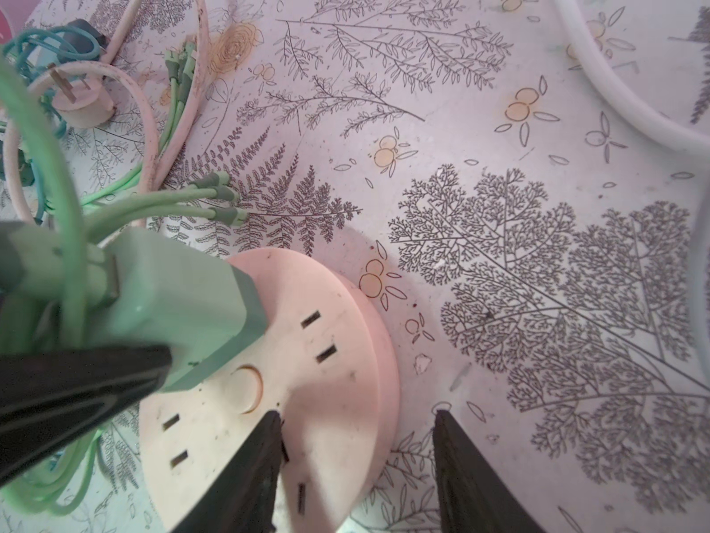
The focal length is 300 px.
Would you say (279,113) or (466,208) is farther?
(279,113)

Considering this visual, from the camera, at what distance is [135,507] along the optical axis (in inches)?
5.71

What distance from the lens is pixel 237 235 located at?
16.5cm

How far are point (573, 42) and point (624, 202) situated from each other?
7.1 centimetres

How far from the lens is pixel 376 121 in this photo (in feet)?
0.50

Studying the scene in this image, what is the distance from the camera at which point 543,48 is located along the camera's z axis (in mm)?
131

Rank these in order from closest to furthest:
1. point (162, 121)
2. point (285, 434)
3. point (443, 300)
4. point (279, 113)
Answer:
1. point (285, 434)
2. point (443, 300)
3. point (279, 113)
4. point (162, 121)

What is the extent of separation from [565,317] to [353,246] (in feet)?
0.28

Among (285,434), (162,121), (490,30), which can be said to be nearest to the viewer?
(285,434)

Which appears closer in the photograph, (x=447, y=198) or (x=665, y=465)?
(x=665, y=465)

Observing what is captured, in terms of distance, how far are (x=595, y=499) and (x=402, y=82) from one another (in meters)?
0.17

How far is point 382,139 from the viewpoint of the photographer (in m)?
0.15

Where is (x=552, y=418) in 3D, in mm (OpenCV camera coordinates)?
(65, 47, 100)

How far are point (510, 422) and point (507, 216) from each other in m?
0.07

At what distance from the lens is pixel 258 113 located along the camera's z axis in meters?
0.18

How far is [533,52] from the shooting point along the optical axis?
0.13 meters

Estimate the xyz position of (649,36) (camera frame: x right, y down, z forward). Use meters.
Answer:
(0.119, -0.087, 0.117)

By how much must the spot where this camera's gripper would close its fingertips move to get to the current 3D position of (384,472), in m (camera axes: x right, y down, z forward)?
(0.011, 0.023, 0.017)

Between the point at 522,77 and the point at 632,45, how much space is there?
0.134 ft

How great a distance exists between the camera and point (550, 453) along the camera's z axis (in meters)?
0.10

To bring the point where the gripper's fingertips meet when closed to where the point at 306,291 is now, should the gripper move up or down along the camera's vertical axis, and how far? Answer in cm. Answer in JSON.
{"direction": "up", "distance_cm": 4.0}

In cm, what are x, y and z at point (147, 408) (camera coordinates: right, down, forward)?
(-8.0, 5.1, 11.8)

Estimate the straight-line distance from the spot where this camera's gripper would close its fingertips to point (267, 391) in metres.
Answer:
0.03

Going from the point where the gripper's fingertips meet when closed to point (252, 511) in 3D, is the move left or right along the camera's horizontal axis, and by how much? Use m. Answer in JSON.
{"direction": "left", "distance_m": 0.025}

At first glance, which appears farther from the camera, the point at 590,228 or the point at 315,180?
the point at 315,180

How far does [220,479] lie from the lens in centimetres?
6.9

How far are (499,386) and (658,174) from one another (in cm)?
9.1
